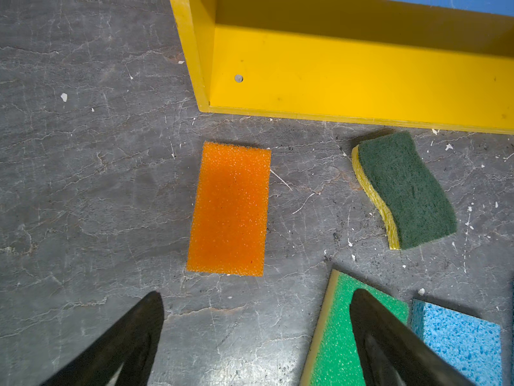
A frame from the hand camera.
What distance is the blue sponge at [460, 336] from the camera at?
7.8 inches.
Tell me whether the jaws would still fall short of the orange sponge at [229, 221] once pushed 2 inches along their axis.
Yes.
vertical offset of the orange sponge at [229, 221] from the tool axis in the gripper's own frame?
Down by 1.2 inches.
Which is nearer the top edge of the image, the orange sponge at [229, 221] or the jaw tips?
The orange sponge at [229, 221].
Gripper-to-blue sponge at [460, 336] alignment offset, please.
Right by 7.3 inches; down by 4.6 inches.
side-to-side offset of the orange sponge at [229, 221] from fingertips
Left by 1.0 inches.
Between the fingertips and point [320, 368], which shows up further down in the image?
Point [320, 368].
